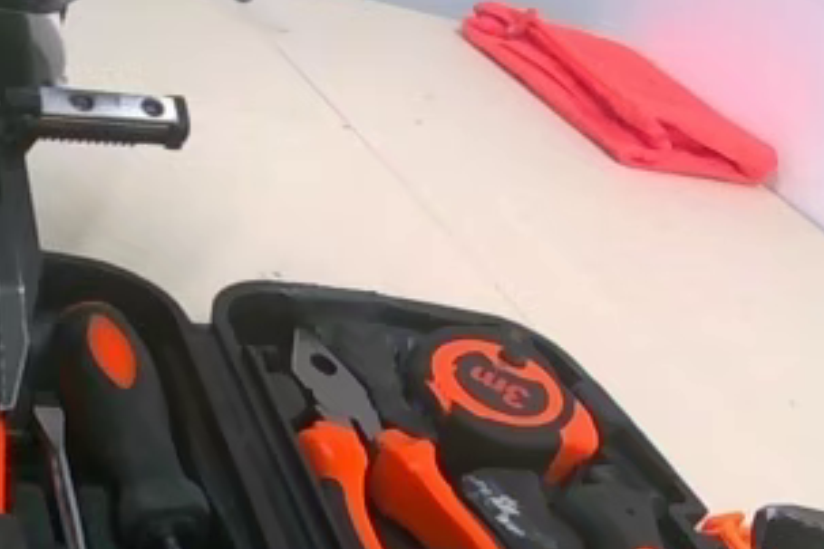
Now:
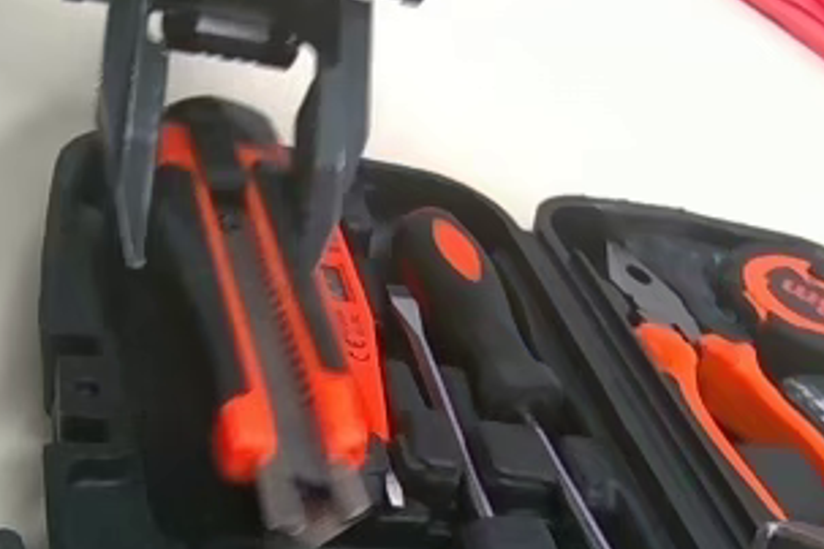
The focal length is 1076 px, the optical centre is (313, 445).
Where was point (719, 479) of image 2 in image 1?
out of view
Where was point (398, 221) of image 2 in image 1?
[54, 319]
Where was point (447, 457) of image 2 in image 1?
out of view
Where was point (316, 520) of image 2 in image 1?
out of view
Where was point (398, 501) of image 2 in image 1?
out of view
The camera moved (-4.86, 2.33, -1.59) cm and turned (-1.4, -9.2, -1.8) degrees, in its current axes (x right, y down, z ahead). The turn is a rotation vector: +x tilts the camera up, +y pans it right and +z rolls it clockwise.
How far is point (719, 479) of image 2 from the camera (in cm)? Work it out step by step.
Same point in image 1: out of view, so can't triangulate
Estimated depth ≈ 26.1 cm
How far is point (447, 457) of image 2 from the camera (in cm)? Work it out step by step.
Same point in image 1: out of view, so can't triangulate
Estimated depth ≈ 25.0 cm
